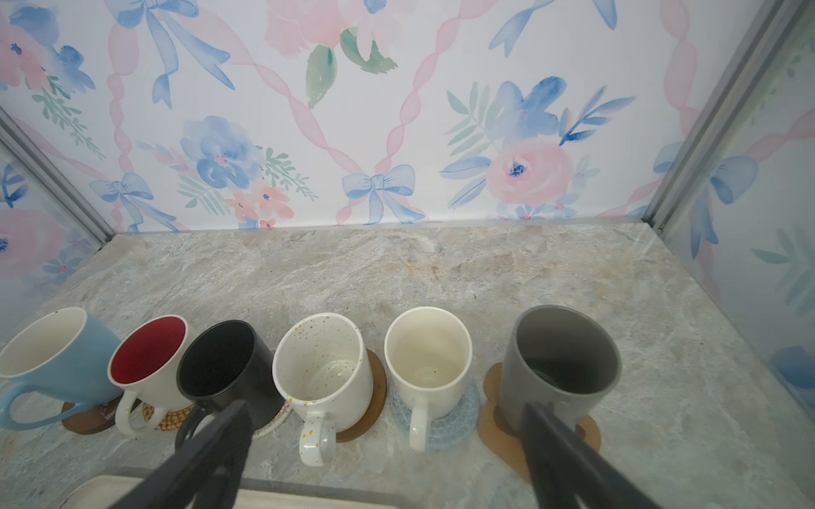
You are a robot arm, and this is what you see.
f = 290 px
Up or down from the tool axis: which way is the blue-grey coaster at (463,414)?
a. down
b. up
a.
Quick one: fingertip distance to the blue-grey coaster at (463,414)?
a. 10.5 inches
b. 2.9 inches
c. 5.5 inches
a.
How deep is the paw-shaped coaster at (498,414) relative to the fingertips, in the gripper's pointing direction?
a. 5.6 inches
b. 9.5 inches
a.
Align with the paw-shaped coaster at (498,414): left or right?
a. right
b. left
a.
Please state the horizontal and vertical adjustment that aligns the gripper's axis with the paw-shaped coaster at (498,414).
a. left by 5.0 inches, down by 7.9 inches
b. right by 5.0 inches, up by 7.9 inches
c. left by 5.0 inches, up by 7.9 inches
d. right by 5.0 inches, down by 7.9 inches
d.
